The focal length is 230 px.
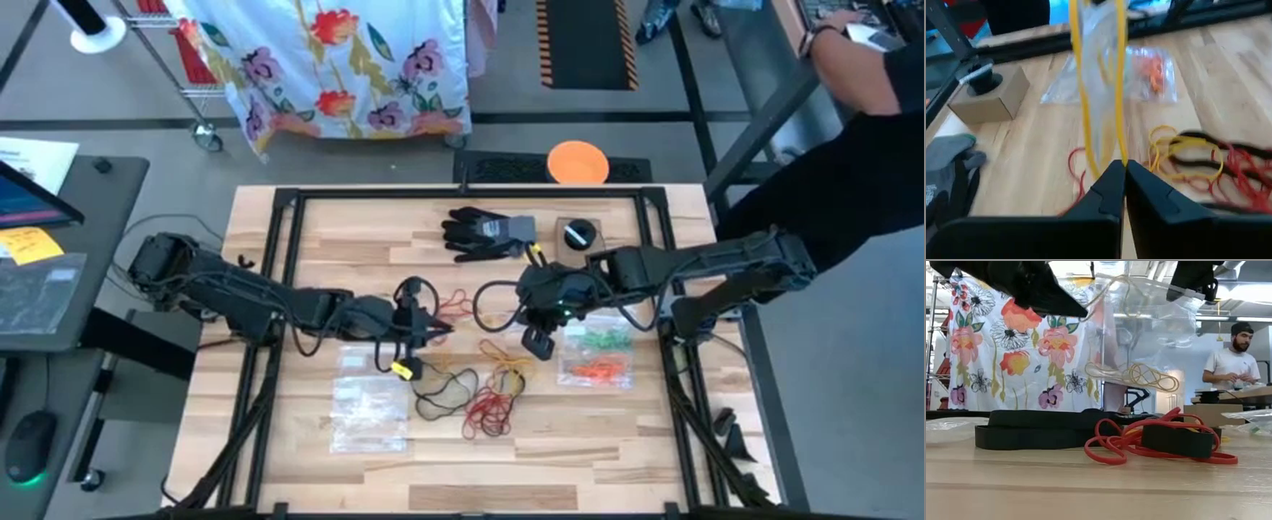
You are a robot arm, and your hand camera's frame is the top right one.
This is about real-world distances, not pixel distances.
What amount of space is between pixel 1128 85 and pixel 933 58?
6.457ft

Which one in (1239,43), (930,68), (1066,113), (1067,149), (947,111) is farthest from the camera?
(930,68)

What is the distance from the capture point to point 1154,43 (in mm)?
503

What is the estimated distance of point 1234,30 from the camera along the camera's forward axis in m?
0.471

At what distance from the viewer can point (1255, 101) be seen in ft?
1.091

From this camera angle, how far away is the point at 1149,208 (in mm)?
67

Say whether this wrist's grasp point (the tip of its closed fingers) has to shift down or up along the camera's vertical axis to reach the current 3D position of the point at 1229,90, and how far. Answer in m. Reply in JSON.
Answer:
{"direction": "up", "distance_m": 0.081}

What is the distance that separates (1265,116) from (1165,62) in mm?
194

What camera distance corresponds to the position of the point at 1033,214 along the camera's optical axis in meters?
0.286

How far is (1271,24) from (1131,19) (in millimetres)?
288

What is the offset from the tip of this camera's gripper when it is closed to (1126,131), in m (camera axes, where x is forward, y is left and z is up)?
(0.238, -0.029, 0.017)

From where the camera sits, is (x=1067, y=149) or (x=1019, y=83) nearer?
(x=1067, y=149)

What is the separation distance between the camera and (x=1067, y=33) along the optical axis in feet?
1.907

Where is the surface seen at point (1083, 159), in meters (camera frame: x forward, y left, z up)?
(0.326, 0.021, -0.043)

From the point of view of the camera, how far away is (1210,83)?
1.242 ft

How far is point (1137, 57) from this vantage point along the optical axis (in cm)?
44.1

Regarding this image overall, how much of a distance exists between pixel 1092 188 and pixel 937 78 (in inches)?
78.67

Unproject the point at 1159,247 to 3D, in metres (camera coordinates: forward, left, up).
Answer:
(0.060, -0.016, -0.031)

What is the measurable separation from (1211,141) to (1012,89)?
34.0 cm

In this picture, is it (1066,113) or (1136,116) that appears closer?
(1136,116)

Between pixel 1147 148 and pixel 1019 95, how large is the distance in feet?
0.882

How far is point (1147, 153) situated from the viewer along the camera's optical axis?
1.022ft

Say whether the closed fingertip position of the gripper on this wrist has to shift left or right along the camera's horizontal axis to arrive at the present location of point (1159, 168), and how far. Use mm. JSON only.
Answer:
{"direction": "right", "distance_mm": 64}

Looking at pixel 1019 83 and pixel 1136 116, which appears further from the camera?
pixel 1019 83

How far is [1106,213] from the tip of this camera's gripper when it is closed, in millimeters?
51

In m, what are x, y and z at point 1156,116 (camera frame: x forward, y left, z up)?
(0.354, -0.087, 0.019)

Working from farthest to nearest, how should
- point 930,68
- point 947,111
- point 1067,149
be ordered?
point 930,68 → point 947,111 → point 1067,149
